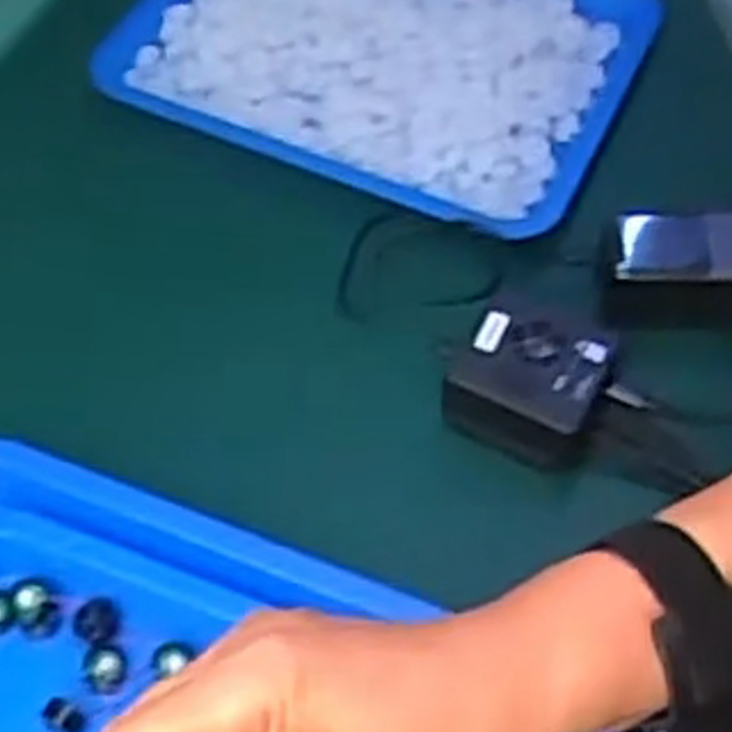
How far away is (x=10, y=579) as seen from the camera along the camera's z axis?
66.9cm

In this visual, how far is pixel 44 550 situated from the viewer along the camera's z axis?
0.673m

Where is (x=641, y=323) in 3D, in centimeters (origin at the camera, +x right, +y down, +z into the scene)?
(16.4, -2.6, 79.1)

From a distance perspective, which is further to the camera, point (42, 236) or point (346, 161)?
point (42, 236)

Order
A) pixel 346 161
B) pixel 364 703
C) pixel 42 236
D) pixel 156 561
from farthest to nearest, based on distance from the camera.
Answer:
pixel 42 236 > pixel 346 161 > pixel 156 561 > pixel 364 703

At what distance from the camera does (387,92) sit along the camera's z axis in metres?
0.844

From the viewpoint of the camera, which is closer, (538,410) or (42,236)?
(538,410)

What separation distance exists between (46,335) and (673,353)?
0.425m

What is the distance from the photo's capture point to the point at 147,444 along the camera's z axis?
881 mm

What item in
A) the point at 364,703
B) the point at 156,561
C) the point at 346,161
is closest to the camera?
the point at 364,703

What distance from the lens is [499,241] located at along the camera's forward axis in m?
0.798

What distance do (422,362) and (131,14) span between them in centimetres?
32.4

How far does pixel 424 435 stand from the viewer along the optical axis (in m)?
0.808

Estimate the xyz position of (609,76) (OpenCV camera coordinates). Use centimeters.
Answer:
(16.6, -19.7, 88.7)

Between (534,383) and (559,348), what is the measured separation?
2.8cm

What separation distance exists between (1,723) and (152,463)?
0.260m

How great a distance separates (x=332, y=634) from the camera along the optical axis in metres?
0.381

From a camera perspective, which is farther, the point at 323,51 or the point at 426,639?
the point at 323,51

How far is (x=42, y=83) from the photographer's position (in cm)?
91.4

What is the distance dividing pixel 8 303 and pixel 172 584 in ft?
1.083

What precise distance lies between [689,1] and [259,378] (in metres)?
0.404

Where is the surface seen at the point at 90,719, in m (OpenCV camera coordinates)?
(-0.129, 0.163, 0.638)

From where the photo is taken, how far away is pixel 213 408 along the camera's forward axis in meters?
0.885
